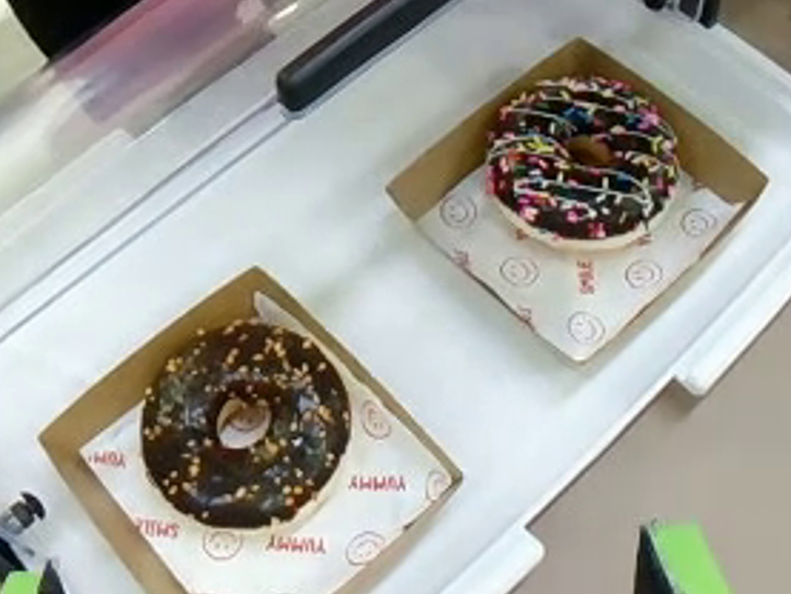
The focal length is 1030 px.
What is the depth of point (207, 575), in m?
0.436
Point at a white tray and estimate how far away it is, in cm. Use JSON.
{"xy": [526, 418], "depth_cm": 45.4}
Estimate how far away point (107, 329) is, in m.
0.499
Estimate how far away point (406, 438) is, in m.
0.453
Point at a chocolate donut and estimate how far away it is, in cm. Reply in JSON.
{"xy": [258, 484], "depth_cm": 42.6}
